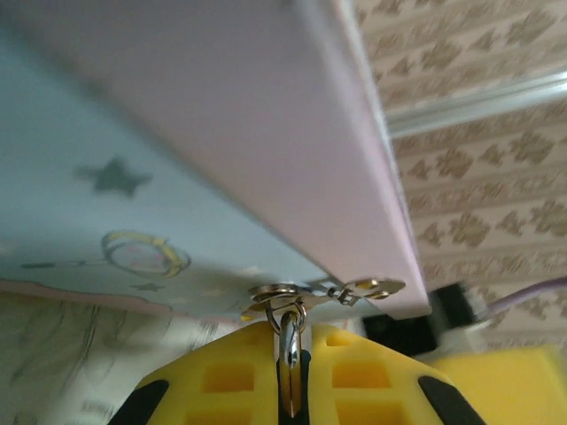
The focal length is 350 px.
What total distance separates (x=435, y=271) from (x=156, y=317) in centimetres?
62.4

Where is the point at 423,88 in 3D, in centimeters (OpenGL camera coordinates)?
(27.3, 24.8, -68.1)

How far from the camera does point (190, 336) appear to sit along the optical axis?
0.129 meters

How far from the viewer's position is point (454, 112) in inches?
27.91

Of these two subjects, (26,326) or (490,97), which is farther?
(490,97)

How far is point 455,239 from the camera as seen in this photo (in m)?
0.648

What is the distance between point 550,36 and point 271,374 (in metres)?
0.746

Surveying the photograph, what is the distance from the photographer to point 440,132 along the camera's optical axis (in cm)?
72.7

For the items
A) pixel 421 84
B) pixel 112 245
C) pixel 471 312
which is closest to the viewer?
pixel 112 245

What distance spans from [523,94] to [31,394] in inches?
32.60

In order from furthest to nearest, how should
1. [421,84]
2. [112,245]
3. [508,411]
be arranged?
[421,84]
[508,411]
[112,245]

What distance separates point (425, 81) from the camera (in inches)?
26.19

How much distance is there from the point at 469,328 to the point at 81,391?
0.166 m

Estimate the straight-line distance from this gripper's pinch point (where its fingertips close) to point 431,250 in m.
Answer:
0.630

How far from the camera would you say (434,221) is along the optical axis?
26.53 inches

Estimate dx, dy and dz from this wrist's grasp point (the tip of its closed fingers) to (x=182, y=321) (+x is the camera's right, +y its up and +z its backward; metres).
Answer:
(-0.040, -0.006, -0.033)

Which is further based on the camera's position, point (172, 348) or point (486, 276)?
point (486, 276)

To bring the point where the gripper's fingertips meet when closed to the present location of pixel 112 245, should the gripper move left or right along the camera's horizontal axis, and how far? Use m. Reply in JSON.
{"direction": "left", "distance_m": 0.032}

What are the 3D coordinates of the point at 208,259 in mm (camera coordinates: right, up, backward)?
(-15, -9, -68)

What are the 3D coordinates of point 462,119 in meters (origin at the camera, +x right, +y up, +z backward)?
(0.364, 0.195, -0.711)

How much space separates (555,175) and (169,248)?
0.750m

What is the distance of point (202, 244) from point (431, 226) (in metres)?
0.681

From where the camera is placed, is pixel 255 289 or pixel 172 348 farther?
pixel 172 348

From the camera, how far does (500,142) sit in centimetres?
67.0

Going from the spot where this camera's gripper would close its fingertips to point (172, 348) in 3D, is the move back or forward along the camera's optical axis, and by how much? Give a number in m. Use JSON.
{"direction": "forward", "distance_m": 0.026}

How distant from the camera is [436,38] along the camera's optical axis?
56.8cm

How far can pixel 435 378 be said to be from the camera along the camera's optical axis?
0.063 meters
